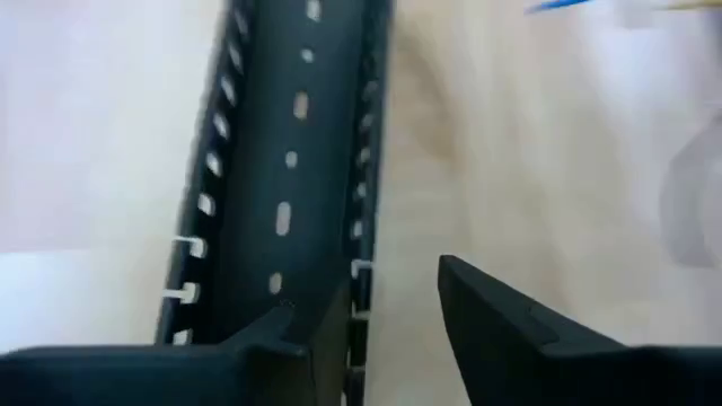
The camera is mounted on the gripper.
Operator: Along the direction of approach, how far does the duct at (288,169) lie ahead of the tips? (in centimetres)
Robot: 4.8cm
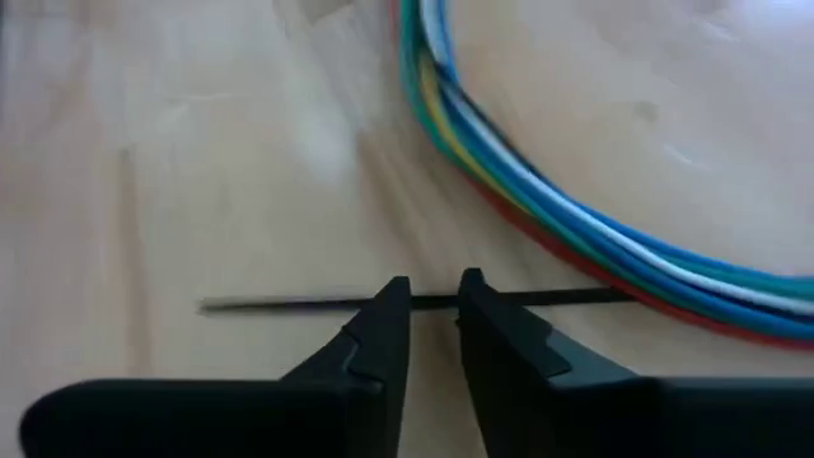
Operator: Along the direction of approach, how far does the ziptie at (286,303) lie ahead of the tips? (in centimetres)
Robot: 0.8cm
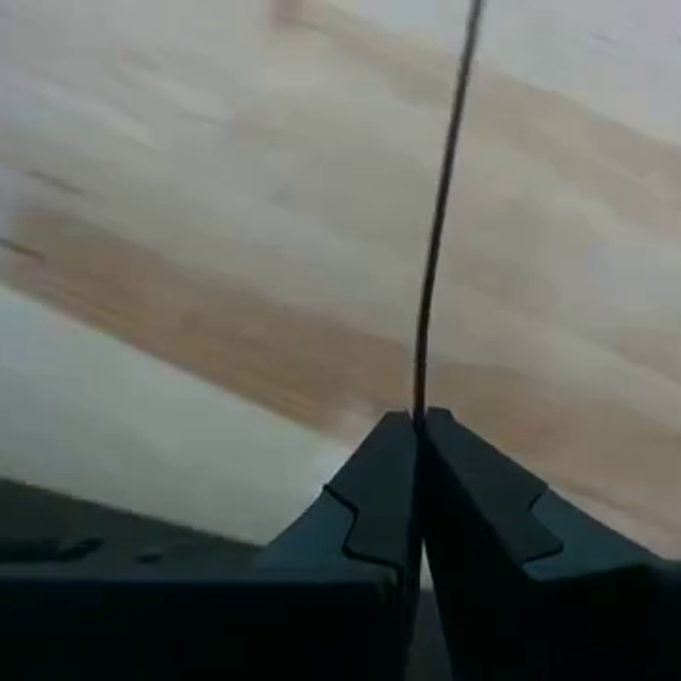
Operator: Along the direction of approach, how far does the ziptie at (443,209) lie ahead of the tips? (in centimetres)
Robot: 4.2cm
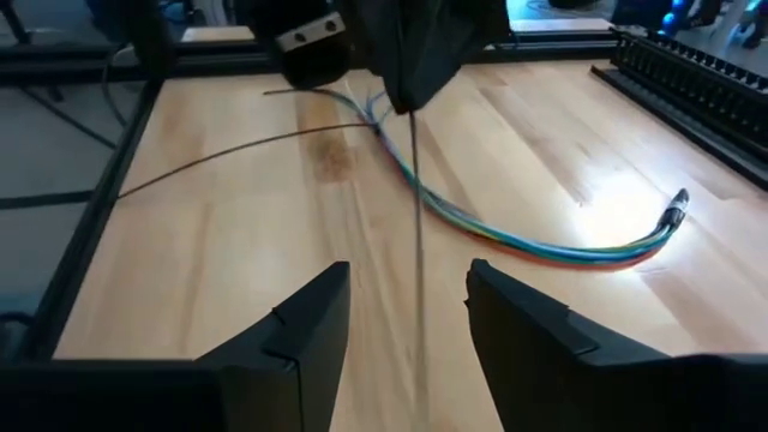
Operator: Along the direction of approach, how far does the thin dark ziptie at (418,240) lie ahead of the tips? (in centimetres)
Robot: 18.1cm
